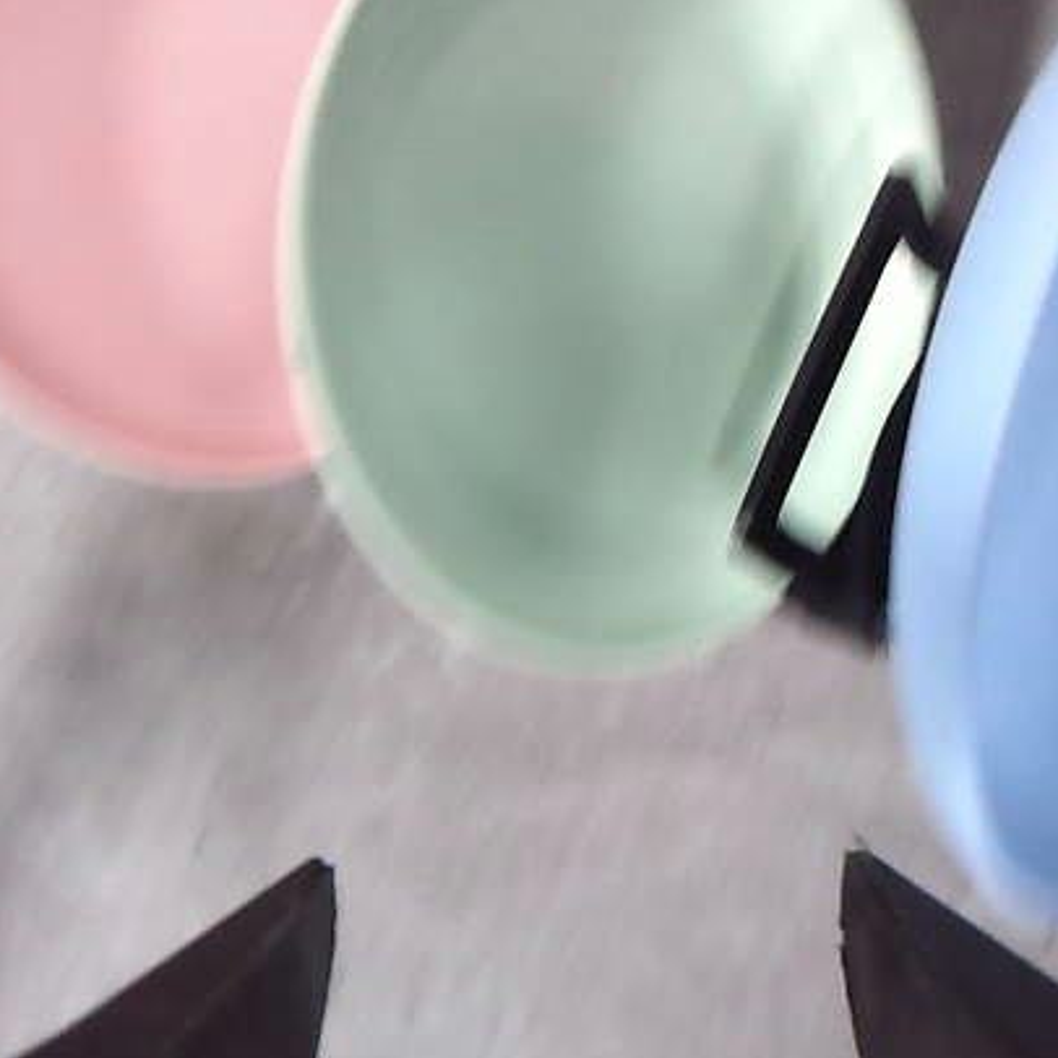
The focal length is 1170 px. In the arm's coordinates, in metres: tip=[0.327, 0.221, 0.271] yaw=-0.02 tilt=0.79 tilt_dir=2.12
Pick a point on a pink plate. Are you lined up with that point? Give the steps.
Pink plate: pixel (95, 225)
Going straight down, the gripper lands at: (988, 924)
Gap right in the image ~ -0.235 m
Gap up in the image ~ 0.214 m
Image right, in the arm's axes = (cos(yaw), sin(yaw)) = (cos(-0.02), sin(-0.02)) = (1.000, -0.020)
Image up, in the arm's axes = (-sin(yaw), cos(yaw)) = (0.020, 1.000)
Move = gap right * image right + gap up * image up = -0.235 * (1.000, -0.020) + 0.214 * (0.020, 1.000) = (-0.231, 0.219) m
New position = tip + move = (0.327, 0.221) + (-0.231, 0.219) = (0.096, 0.440) m
Length of the move = sqrt((-0.231)**2 + 0.219**2) = 0.318 m
Lined up (within 0.02 m)? 0.318 >= 0.02, so no
